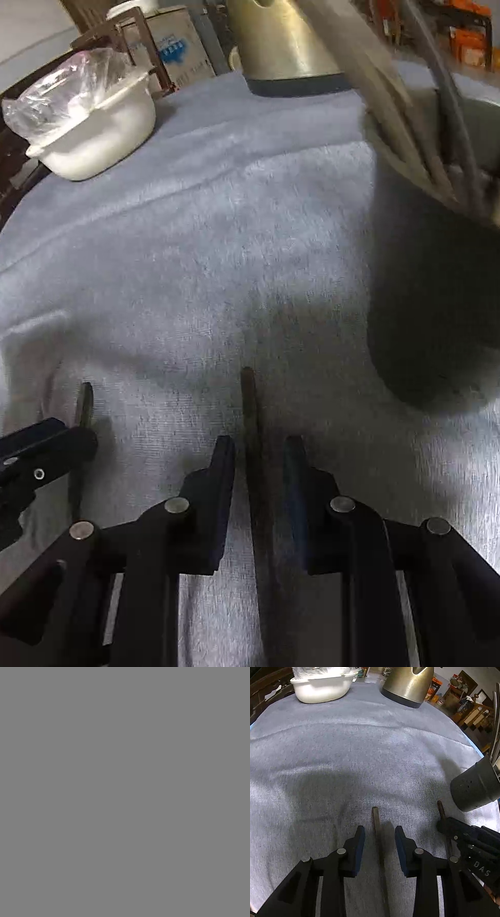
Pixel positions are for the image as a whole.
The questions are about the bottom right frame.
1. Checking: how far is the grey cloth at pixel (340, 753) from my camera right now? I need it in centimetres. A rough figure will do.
16
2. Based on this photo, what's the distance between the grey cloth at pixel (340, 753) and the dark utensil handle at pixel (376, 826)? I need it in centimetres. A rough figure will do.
11
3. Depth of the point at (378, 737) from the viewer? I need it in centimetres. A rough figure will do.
19
